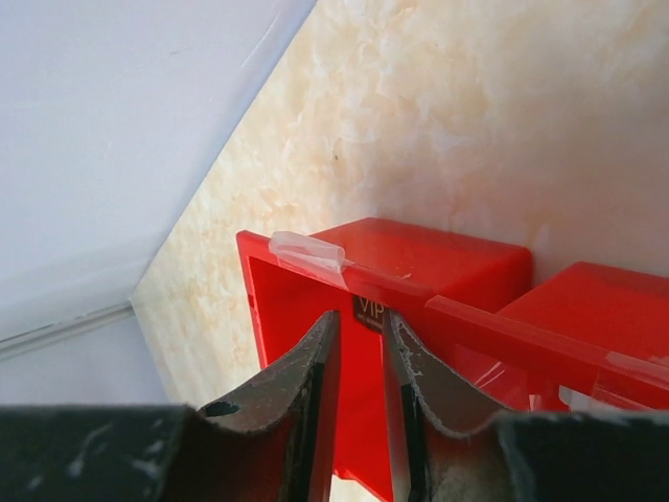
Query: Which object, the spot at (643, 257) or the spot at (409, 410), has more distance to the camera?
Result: the spot at (643, 257)
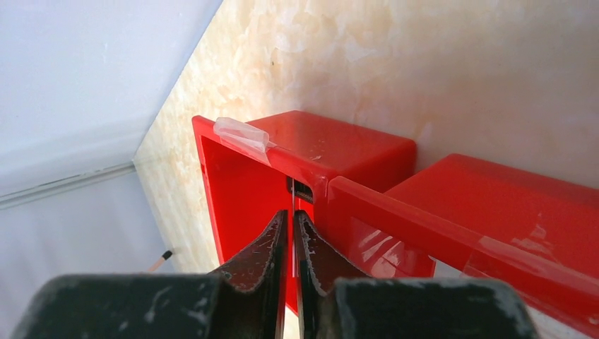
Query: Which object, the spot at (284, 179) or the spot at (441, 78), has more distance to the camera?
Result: the spot at (284, 179)
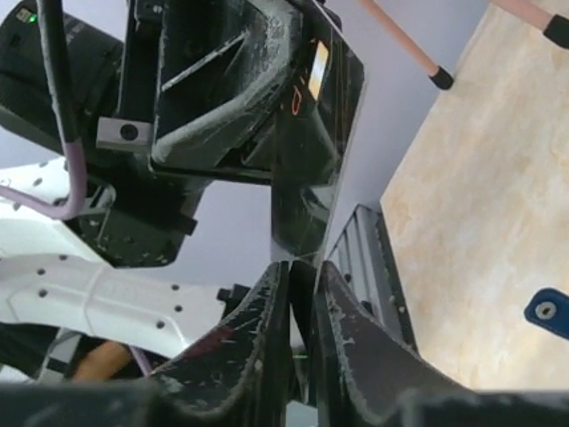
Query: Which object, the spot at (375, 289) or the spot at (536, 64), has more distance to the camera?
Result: the spot at (375, 289)
